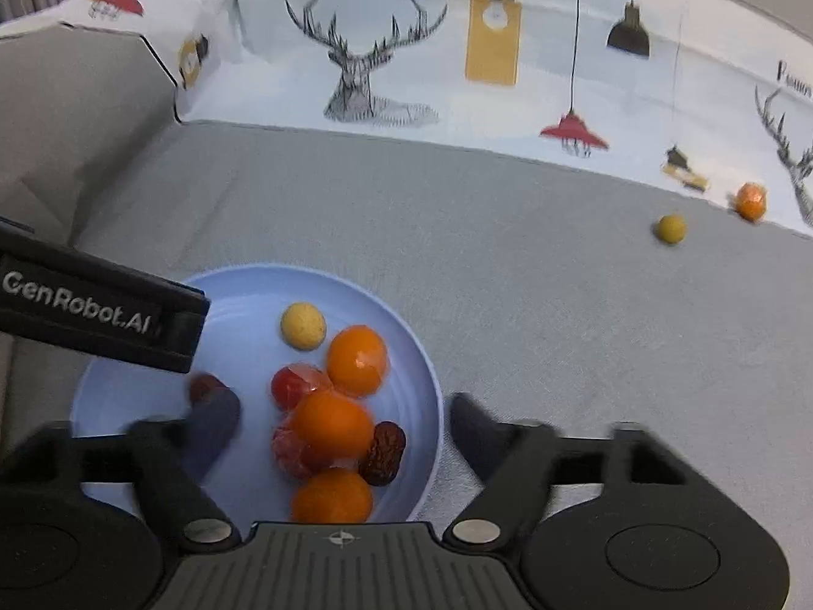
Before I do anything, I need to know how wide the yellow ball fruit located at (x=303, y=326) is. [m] About 0.029 m.
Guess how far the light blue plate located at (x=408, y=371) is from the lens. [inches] About 9.6 in.
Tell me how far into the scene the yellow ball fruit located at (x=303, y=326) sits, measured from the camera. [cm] About 26.5 cm.
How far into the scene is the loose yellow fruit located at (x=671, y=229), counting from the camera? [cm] About 31.6 cm.
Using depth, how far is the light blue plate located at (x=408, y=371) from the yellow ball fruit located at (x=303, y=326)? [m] About 0.066 m.
